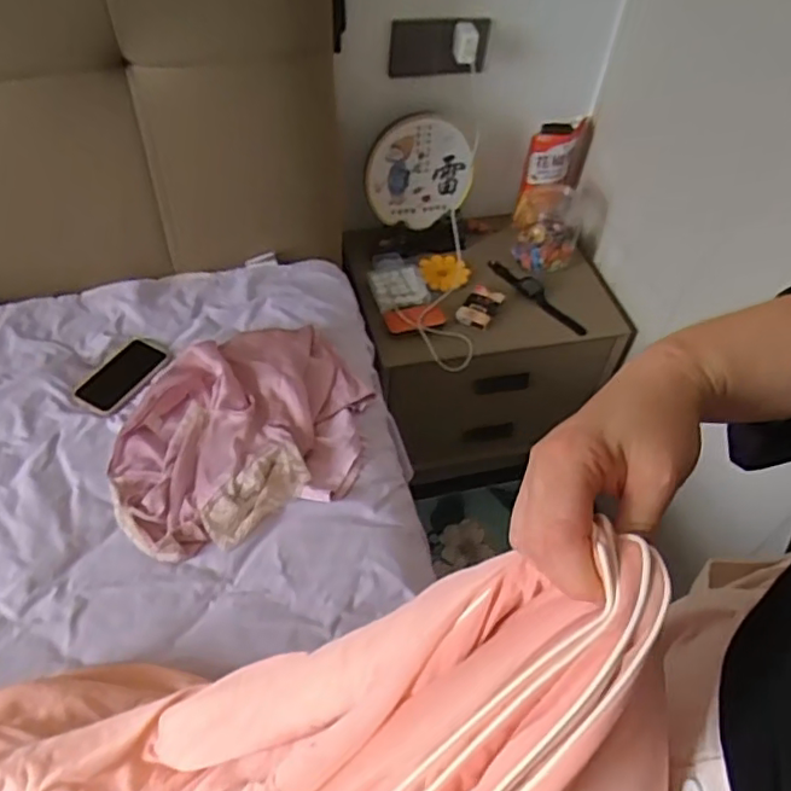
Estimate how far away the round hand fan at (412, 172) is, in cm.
126.8
